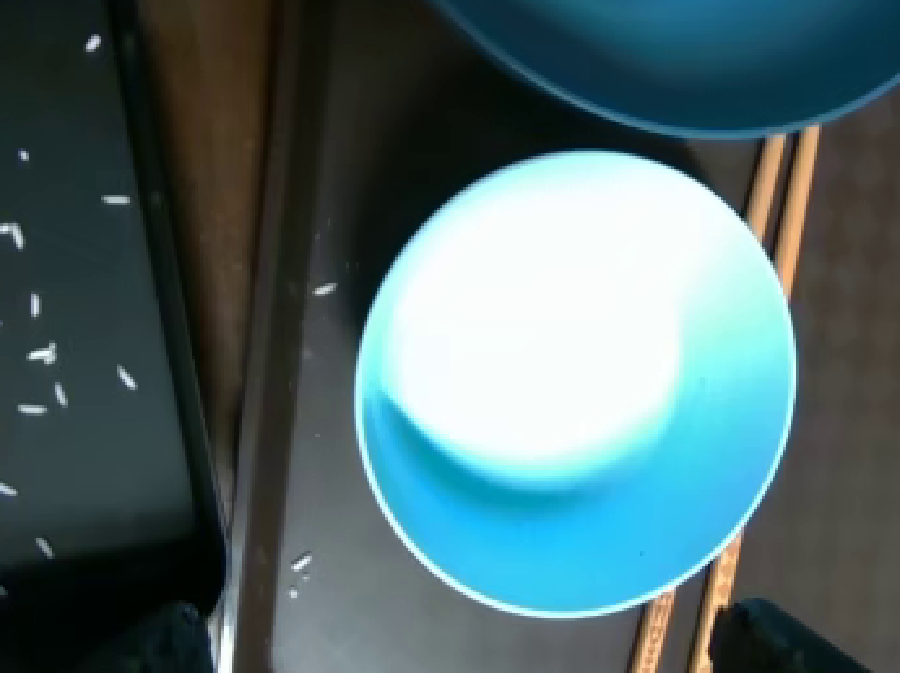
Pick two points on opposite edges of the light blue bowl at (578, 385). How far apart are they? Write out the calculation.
Real size: about 12.1 cm
Opposite edges: (576, 152), (576, 617)
Apparent size = 617 - 152 = 465 px
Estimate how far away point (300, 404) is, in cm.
24.3
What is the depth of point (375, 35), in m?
0.237
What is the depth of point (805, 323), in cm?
28.2
